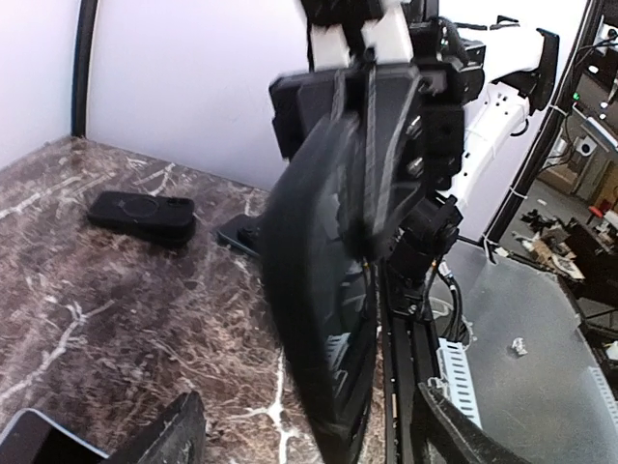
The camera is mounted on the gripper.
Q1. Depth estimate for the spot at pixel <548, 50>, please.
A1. 297 mm

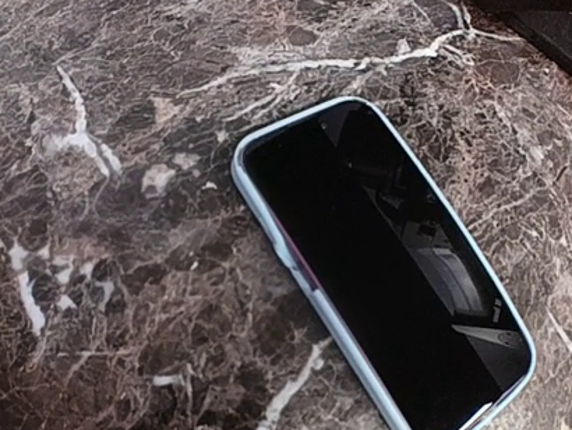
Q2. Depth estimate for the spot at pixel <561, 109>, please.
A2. 266 mm

